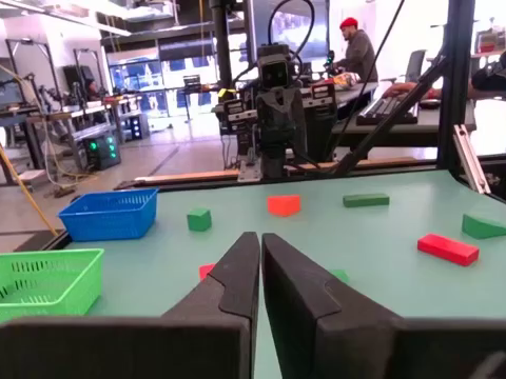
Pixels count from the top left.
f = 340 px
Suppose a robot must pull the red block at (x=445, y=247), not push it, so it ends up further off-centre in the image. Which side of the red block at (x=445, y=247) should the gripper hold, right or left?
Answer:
Right
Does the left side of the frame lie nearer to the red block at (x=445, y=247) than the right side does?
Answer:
No
